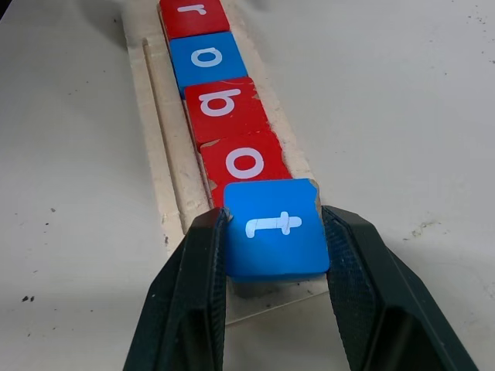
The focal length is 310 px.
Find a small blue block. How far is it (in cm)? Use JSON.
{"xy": [275, 231], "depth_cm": 8.9}
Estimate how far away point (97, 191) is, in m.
0.12
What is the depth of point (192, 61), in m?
0.14
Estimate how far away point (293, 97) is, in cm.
13.9
